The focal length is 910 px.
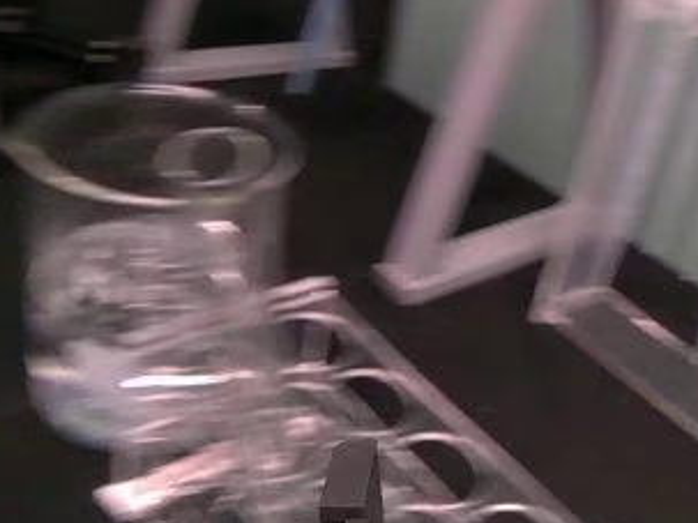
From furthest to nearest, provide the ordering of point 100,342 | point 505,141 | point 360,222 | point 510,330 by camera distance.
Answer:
point 505,141 → point 360,222 → point 510,330 → point 100,342

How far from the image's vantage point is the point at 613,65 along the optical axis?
1.303 feet

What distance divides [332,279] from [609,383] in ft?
0.512

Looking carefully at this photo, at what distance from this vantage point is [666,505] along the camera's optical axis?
38.4cm

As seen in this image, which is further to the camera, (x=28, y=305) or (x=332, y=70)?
(x=332, y=70)

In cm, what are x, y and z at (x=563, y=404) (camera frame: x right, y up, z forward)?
(10.3, -6.9, 43.1)

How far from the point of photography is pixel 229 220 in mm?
314

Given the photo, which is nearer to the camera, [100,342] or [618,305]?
[100,342]

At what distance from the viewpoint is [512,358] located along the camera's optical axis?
456 mm

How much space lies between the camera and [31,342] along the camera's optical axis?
1.386 ft

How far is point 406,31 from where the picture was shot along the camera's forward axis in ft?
3.661

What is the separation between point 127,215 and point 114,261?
0.022 m

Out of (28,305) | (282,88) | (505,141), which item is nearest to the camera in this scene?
(28,305)

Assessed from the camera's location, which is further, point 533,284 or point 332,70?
point 332,70

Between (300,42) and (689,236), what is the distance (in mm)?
421

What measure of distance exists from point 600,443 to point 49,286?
242 millimetres

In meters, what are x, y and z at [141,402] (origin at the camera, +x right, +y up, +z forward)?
(-0.075, -0.051, 0.355)

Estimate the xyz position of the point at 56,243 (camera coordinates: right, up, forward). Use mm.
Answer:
(-96, 7, 323)

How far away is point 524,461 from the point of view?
1.304ft

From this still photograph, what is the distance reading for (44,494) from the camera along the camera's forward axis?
357 millimetres

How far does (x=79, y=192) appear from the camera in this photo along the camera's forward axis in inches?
11.90

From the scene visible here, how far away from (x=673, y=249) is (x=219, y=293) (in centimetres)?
65.7

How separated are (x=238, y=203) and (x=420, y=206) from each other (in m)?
0.167
